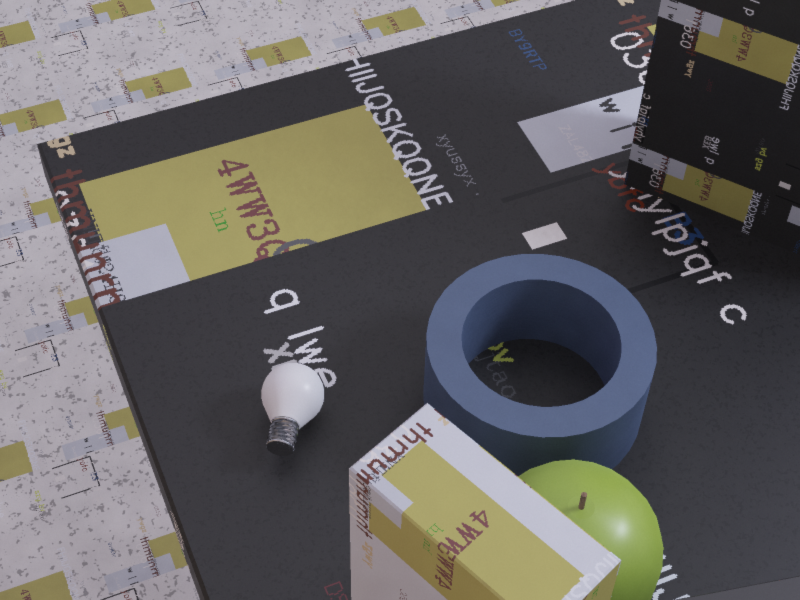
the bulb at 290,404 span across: 2.6cm.
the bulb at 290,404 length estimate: 4.4cm.
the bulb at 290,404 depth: 68.3cm.
